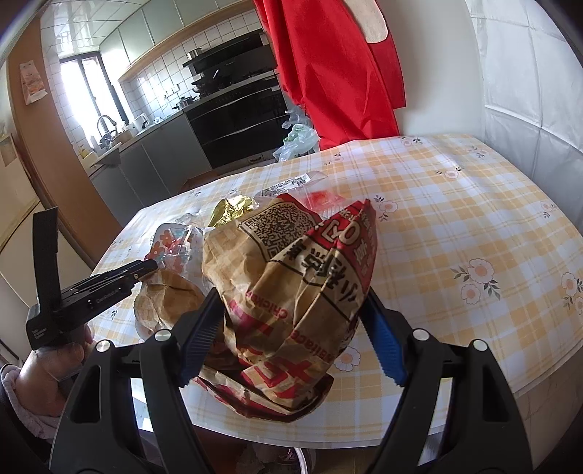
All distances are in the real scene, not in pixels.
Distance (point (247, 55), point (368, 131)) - 201.2 centimeters
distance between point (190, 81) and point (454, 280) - 277.9 centimeters
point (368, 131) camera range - 50.4 centimeters
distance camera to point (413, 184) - 35.1 centimeters
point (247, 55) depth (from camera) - 167.4 centimeters
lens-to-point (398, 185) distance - 36.1 centimeters
